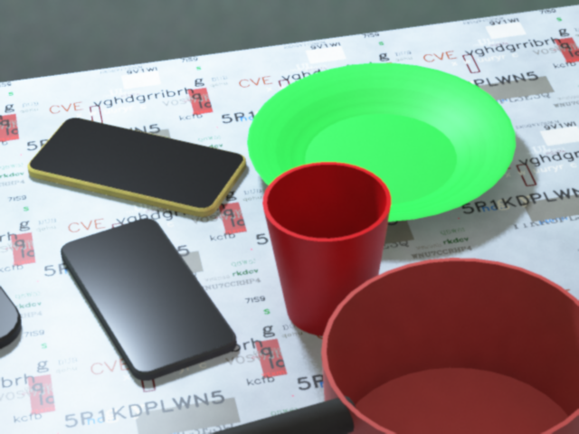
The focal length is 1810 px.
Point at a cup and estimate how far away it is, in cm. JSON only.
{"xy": [325, 214], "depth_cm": 125.5}
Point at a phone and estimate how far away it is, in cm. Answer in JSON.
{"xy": [137, 166], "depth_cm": 138.4}
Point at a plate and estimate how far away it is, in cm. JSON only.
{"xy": [389, 133], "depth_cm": 141.4}
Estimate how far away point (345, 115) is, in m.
1.433
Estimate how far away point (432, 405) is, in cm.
117.8
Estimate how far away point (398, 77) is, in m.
1.448
